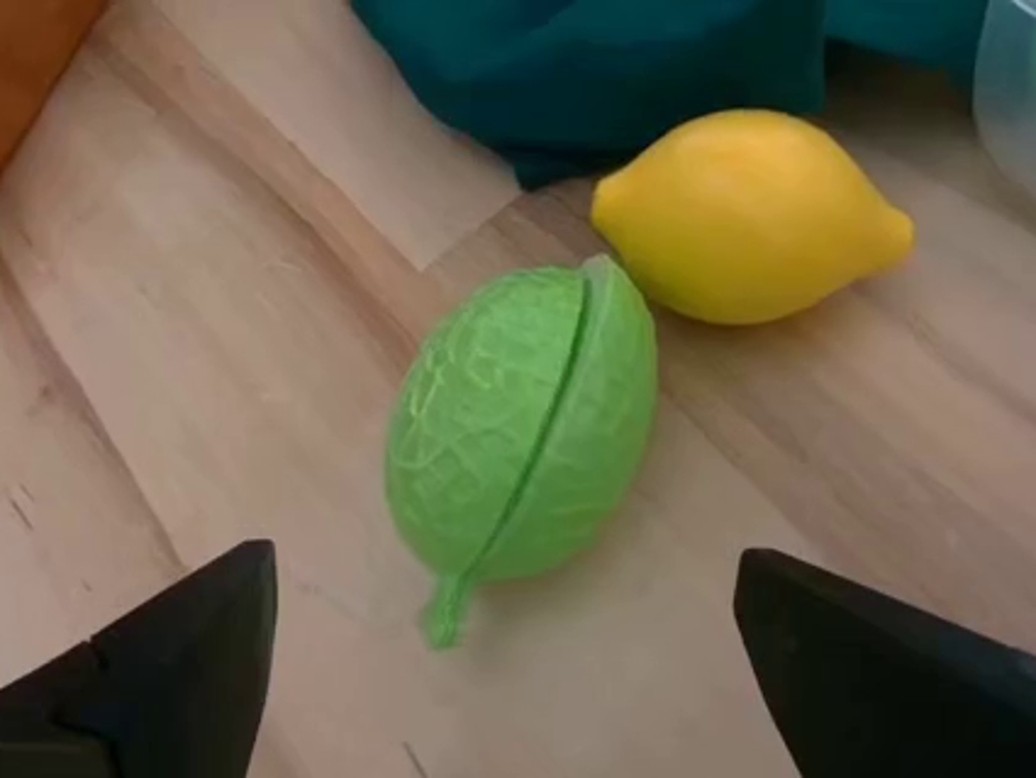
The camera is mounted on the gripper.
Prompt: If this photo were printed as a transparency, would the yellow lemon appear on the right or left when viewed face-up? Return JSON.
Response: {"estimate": "right"}

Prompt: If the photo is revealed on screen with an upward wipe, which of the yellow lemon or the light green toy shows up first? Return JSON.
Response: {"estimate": "the light green toy"}

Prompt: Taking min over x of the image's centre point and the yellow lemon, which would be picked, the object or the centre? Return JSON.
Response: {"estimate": "the centre"}

